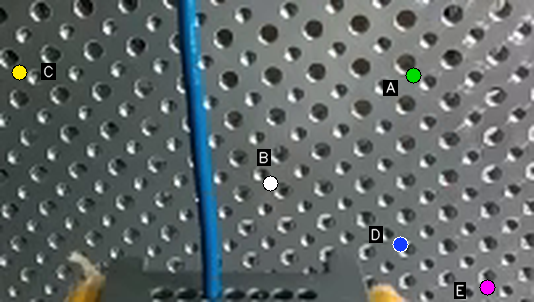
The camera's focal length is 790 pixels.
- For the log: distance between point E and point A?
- 127 mm
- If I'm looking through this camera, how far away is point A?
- 367 mm
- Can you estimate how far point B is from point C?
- 130 mm
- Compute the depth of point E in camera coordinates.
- 419 mm
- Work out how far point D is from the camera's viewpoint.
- 409 mm
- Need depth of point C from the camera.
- 367 mm
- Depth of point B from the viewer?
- 392 mm
